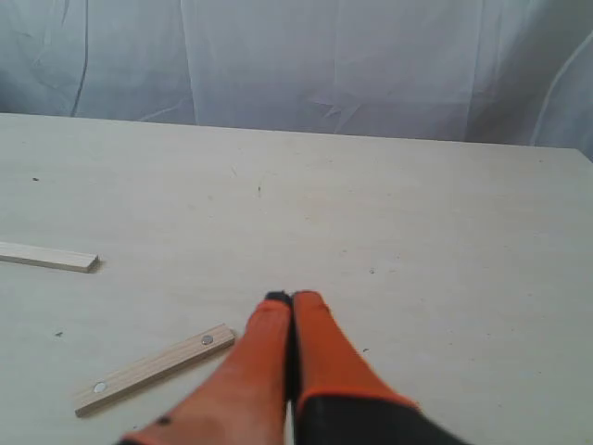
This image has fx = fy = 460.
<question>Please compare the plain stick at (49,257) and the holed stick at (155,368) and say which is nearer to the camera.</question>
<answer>holed stick</answer>
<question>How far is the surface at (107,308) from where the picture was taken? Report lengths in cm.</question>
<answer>36.6</answer>
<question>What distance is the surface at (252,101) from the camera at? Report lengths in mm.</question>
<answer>759</answer>
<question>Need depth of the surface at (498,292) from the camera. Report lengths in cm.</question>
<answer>39.6</answer>
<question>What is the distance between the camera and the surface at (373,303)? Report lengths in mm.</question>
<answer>380</answer>
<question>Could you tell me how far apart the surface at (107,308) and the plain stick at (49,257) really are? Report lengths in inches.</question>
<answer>3.4</answer>
